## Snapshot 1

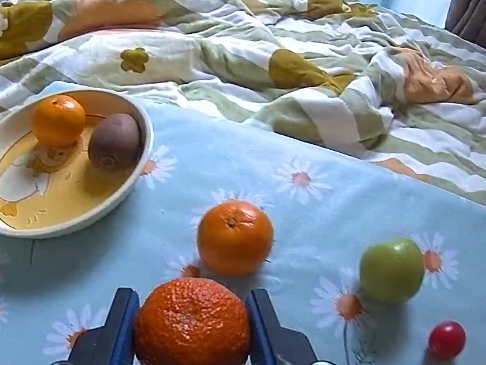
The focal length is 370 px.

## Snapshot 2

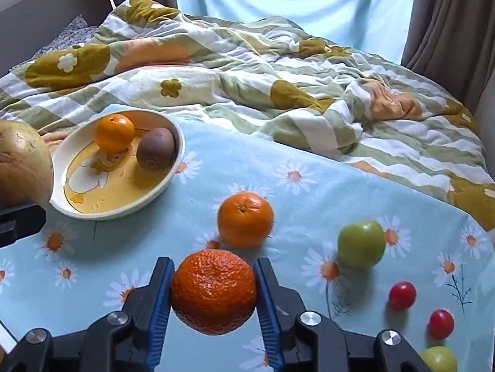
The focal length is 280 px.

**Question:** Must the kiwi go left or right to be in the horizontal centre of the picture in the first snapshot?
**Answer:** Right.

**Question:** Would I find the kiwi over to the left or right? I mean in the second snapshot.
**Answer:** Left.

